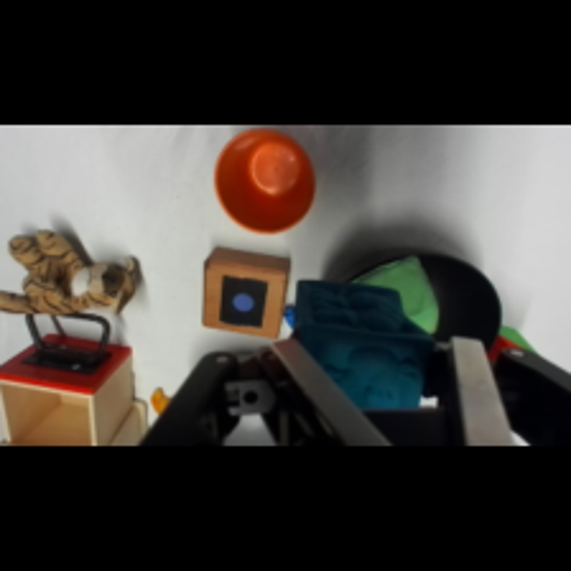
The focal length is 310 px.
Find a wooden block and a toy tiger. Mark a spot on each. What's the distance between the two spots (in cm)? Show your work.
Wooden block: pixel (274, 271), depth ≈ 32.0 cm
Toy tiger: pixel (57, 281), depth ≈ 33.1 cm
Gap across the image ≈ 23.3 cm
Depth gap = 33.1 - 32.0 = 1.1 cm
Straight-line distance = sqrt(gap across the image^2 + depth gap^2) = sqrt(23.3^2 + 1.1^2) = 23.3 cm
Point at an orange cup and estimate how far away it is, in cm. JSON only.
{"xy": [263, 179], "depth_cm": 30.9}
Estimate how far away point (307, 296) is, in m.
0.149
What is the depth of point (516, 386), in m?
0.106
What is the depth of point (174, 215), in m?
0.337
